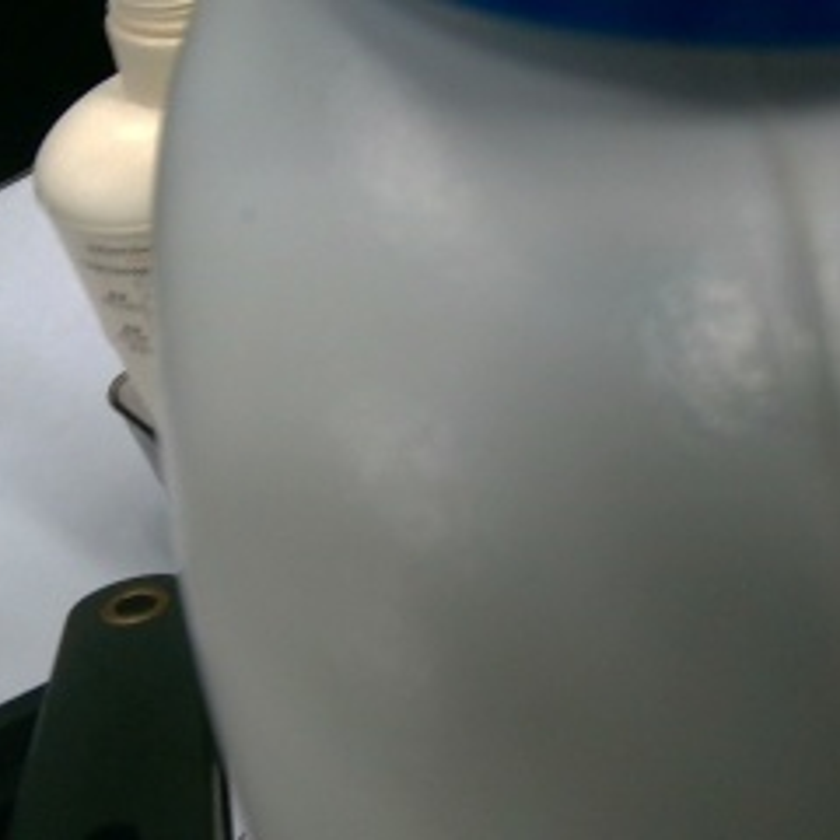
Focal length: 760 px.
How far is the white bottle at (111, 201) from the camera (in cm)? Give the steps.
Actual span ≈ 2.9 cm
Endpoints: (41, 196), (152, 205)
Apparent span = √((152 - 41)² + (205 - 196)²) = 111 px
Distance from the camera = focal length · actual span / apparent span = 760 · 2.9 / 111 = 19.9 cm
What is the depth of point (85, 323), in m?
0.402
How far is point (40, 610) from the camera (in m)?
0.307
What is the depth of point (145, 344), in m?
0.228
